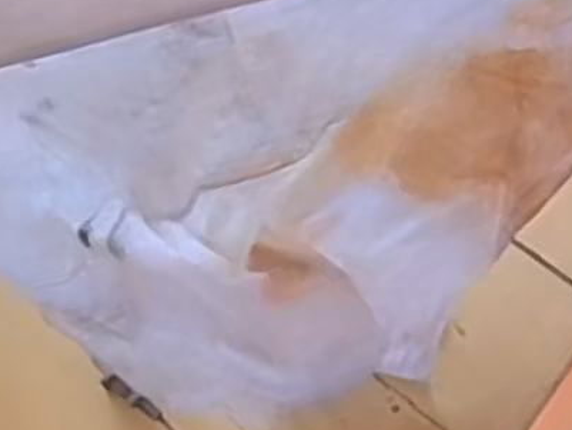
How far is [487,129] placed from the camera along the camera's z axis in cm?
49.7

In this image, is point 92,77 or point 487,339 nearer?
point 92,77

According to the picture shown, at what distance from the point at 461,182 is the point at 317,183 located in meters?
0.08

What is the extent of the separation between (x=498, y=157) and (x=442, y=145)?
0.03 m

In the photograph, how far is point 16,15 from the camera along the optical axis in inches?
12.28

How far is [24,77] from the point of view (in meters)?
0.38

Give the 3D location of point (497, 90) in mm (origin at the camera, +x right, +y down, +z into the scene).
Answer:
(101, -60, 481)

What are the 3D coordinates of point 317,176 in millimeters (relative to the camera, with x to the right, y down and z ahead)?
(17, -21, 548)

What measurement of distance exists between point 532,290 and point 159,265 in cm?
25.3

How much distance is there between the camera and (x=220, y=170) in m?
0.45

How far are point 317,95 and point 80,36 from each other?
144 millimetres

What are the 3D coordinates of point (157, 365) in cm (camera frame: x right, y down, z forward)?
(-6.9, 8.0, 51.8)

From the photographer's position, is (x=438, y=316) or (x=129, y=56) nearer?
(x=129, y=56)

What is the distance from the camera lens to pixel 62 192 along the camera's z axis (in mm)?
453

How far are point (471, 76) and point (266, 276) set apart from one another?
0.16 metres

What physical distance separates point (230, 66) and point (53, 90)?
7.3 cm

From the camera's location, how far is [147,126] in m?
0.41

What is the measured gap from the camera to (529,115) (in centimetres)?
48.2

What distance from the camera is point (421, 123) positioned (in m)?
0.51

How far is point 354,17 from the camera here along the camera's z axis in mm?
404
